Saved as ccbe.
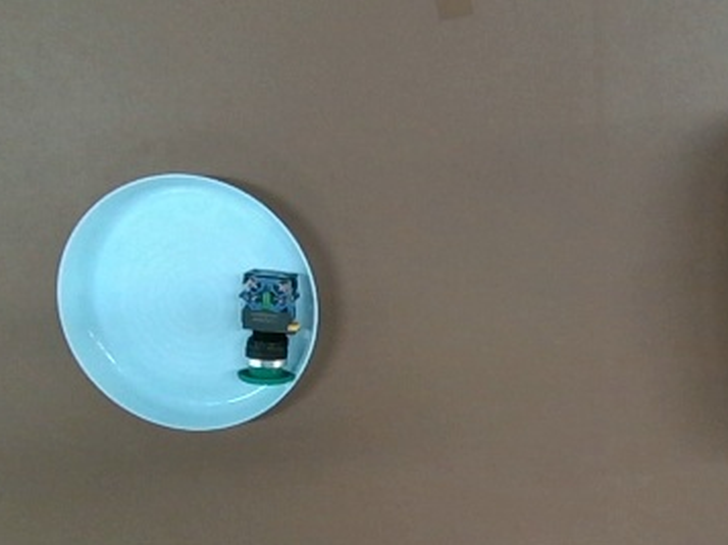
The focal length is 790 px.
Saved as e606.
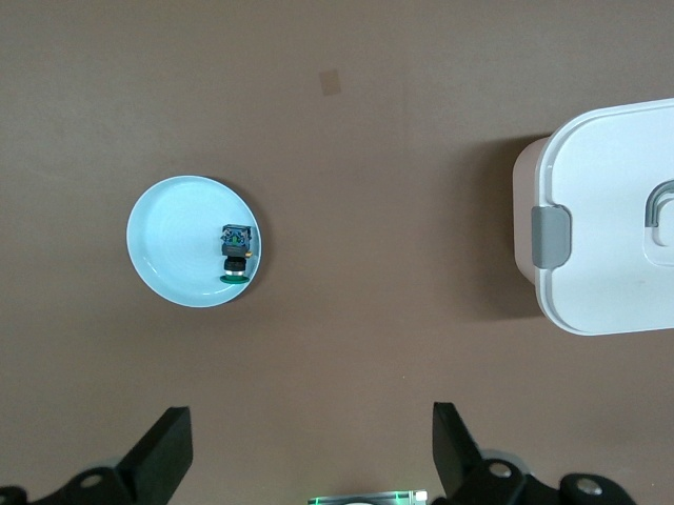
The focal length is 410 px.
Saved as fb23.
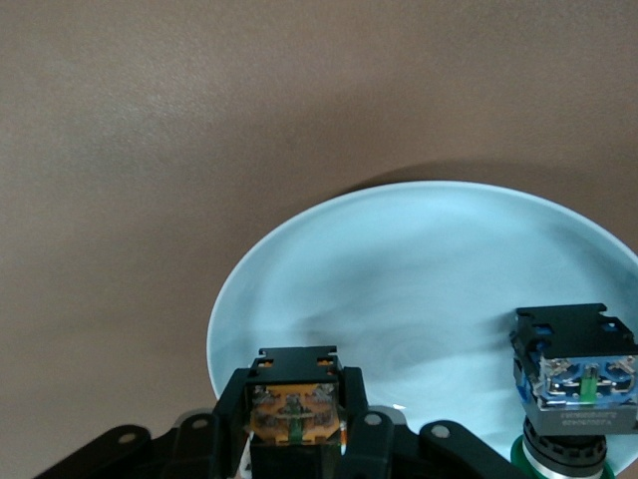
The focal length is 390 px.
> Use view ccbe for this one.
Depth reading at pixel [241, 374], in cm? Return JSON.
{"answer_cm": 57.0}
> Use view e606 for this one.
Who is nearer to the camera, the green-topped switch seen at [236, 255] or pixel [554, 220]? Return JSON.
{"answer": "pixel [554, 220]"}
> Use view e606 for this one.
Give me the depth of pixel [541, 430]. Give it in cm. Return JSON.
{"answer_cm": 63.9}
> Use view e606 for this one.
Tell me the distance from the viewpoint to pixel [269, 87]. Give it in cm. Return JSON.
{"answer_cm": 52.5}
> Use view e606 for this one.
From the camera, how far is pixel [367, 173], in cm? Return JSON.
{"answer_cm": 54.9}
